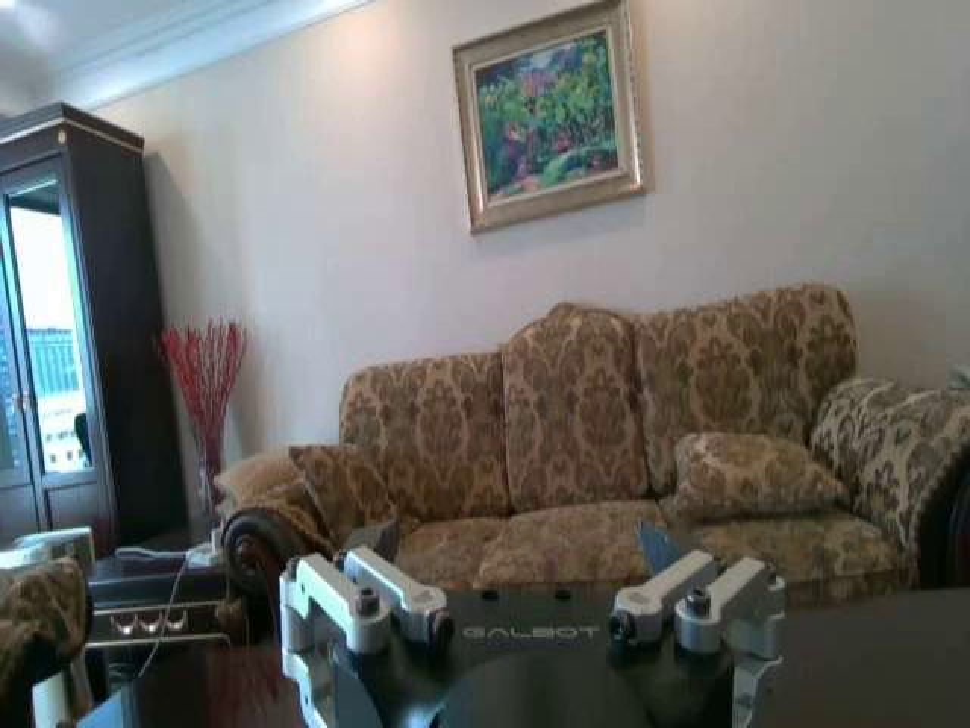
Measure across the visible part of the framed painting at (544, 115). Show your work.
Physical size ≈ 80.0 cm
Edges: (461, 124), (640, 106)
Apparent size = √((640 - 461)² + (124 - 106)²) = 180 px
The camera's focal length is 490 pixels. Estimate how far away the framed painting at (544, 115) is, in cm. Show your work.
Distance from the camera = focal length × physical size / apparent size = 490 × 80.0 / 180 = 217.8 cm
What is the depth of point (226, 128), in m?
2.594
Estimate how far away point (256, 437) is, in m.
2.612
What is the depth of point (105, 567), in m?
1.924
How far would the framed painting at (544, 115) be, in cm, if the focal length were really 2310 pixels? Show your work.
Distance from the camera = focal length × physical size / apparent size = 2310 × 80.0 / 180 = 1026.7 cm
